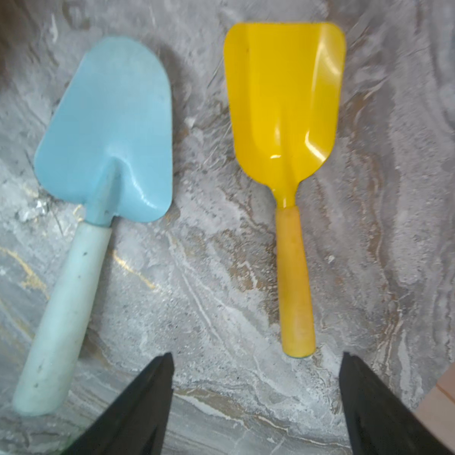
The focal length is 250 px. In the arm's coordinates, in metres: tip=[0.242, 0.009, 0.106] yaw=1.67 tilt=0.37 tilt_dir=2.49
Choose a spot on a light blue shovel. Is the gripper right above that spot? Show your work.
Light blue shovel: pixel (110, 130)
Where the gripper would land: (226, 269)
Error right in the image ≈ -0.067 m
Error up in the image ≈ 0.088 m
Image right, in the arm's axes = (cos(yaw), sin(yaw)) = (cos(1.67), sin(1.67)) = (-0.099, 0.995)
Image up, in the arm's axes = (-sin(yaw), cos(yaw)) = (-0.995, -0.099)
Move = error right × image right + error up × image up = -0.067 × (-0.099, 0.995) + 0.088 × (-0.995, -0.099) = (-0.081, -0.075) m
New position = tip + move = (0.242, 0.009) + (-0.081, -0.075) = (0.161, -0.066) m
Length of the move = √((-0.081)² + (-0.075)²) = 0.110 m
Lined up (within 0.02 m)? 0.110 ≥ 0.02, so no
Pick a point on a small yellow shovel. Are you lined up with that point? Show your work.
Small yellow shovel: pixel (283, 110)
Where the gripper would land: (226, 269)
Error right in the image ≈ 0.036 m
Error up in the image ≈ 0.104 m
Image right, in the arm's axes = (cos(yaw), sin(yaw)) = (cos(1.67), sin(1.67)) = (-0.099, 0.995)
Image up, in the arm's axes = (-sin(yaw), cos(yaw)) = (-0.995, -0.099)
Move = error right × image right + error up × image up = 0.036 × (-0.099, 0.995) + 0.104 × (-0.995, -0.099) = (-0.107, 0.026) m
New position = tip + move = (0.242, 0.009) + (-0.107, 0.026) = (0.135, 0.035) m
Length of the move = √((-0.107)² + 0.026²) = 0.110 m
Lined up (within 0.02 m)? 0.110 ≥ 0.02, so no
